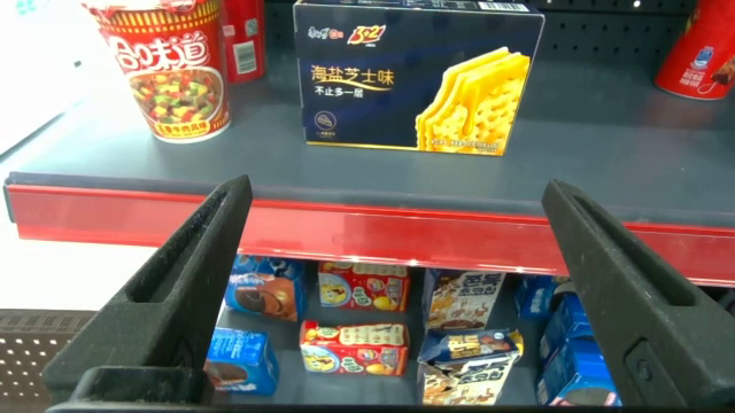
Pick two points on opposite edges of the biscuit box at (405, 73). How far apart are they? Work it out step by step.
Actual size ≈ 15.0 cm
Endpoints: (299, 67), (525, 80)
Size in the image = √((525 - 299)² + (80 - 67)²) = 226 px
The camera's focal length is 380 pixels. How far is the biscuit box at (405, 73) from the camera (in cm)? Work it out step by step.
Distance from the camera = focal length · actual size / size in the image = 380 · 15.0 / 226 = 25.2 cm
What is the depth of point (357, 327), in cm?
51.6
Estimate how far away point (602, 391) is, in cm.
44.5
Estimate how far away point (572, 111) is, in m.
0.341
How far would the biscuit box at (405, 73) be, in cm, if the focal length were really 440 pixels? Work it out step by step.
Distance from the camera = focal length · actual size / size in the image = 440 · 15.0 / 226 = 29.2 cm
